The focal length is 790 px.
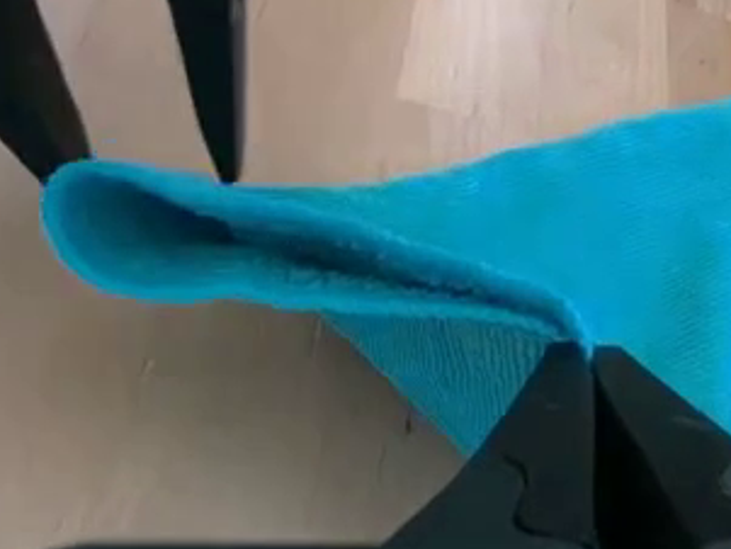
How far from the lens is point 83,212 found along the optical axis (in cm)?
15.8

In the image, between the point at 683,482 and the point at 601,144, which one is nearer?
the point at 683,482

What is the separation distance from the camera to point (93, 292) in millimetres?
212

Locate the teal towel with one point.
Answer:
(542, 319)

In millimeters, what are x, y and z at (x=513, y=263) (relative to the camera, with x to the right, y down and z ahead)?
(43, -3, 224)

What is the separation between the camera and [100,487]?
19.0 centimetres

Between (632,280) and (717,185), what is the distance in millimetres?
53

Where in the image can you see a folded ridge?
(287, 258)

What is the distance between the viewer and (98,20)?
10.00 inches

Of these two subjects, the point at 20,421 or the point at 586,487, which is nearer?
the point at 586,487

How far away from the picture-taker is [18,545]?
0.18 meters

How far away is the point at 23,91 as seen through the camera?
171mm

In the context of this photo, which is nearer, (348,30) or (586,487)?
(586,487)

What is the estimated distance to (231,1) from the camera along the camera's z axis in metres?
0.16

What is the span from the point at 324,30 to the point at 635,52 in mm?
114

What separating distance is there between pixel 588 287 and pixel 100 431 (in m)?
0.13

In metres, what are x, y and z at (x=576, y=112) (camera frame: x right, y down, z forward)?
(0.072, -0.055, 0.262)

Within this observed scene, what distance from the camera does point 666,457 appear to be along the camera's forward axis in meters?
0.07
